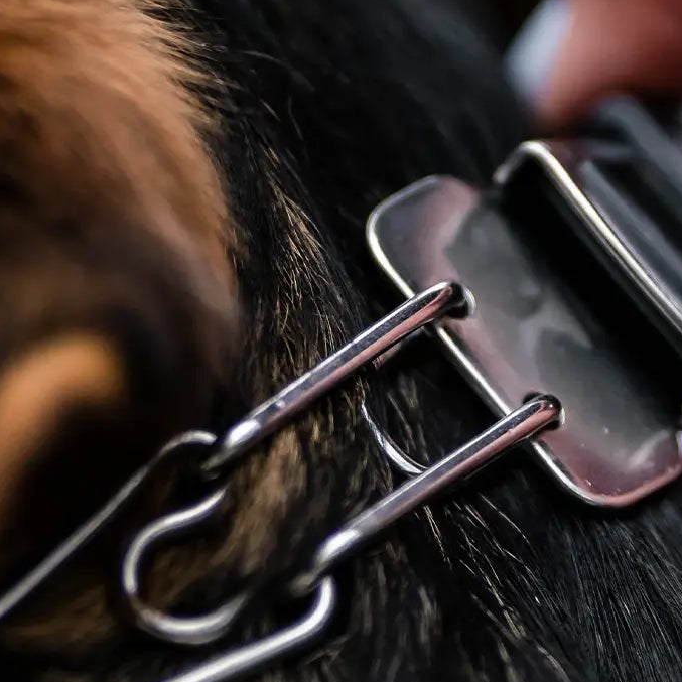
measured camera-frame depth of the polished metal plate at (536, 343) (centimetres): 25.0
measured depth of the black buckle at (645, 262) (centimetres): 25.5
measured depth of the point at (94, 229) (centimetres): 21.6
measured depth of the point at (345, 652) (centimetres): 24.1
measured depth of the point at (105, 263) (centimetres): 21.4
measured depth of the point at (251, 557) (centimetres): 24.2
